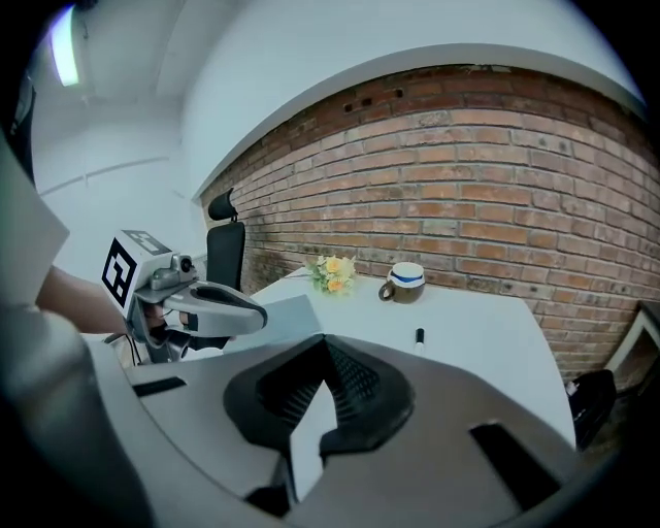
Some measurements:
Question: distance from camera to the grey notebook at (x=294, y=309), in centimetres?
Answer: Maybe 40.7 cm.

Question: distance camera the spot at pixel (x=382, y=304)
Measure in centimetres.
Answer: That's 38.3 cm.

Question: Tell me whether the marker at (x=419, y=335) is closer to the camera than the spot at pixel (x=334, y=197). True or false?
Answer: true

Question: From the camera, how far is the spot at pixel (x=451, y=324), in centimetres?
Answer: It's 27.3 cm away.

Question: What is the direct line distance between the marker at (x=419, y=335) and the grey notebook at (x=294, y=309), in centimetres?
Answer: Around 30.5 cm, point to point.

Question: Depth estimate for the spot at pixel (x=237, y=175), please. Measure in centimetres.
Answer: I'd say 102.8 cm.

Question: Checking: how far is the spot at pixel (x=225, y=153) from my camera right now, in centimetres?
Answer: Maybe 79.2 cm.

